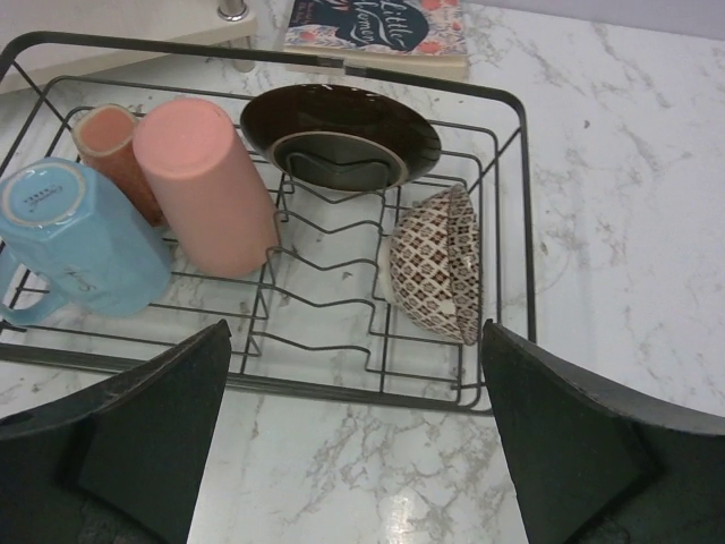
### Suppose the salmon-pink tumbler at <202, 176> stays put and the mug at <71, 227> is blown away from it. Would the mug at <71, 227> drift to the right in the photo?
no

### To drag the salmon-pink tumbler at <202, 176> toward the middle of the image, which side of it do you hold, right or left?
right

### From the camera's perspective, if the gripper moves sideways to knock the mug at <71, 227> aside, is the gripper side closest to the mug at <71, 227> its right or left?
left

